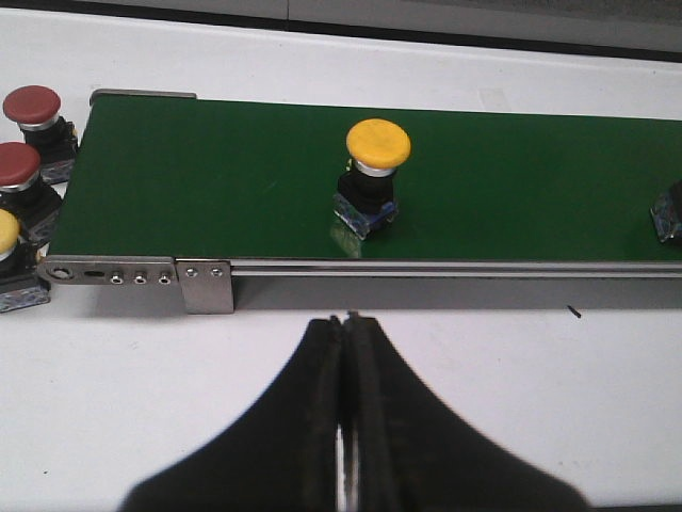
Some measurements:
The spot at pixel (578, 270) sits 37 centimetres from the camera.
The estimated depth of the spot at pixel (275, 424) from the camera is 7 centimetres.
The distance from the camera to the spot at pixel (96, 226) is 33 centimetres.
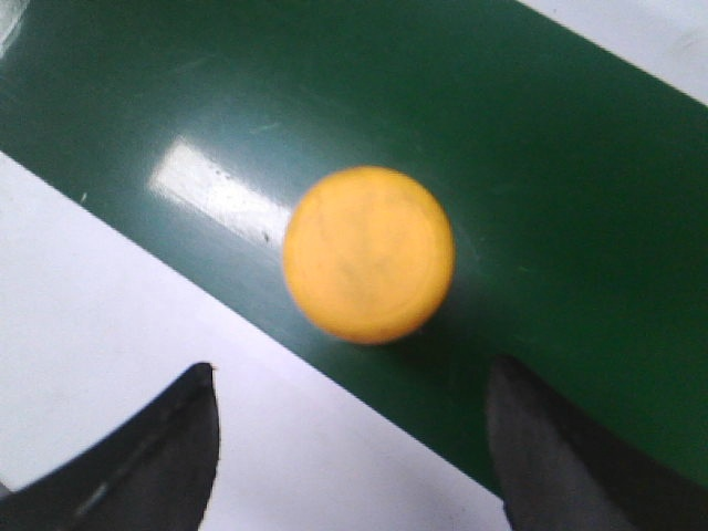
The spot at pixel (259, 231) sits 20 centimetres from the camera.
The estimated depth of the spot at pixel (148, 18) from the camera is 21 centimetres.
The distance from the camera to the spot at pixel (628, 477) is 7 centimetres.
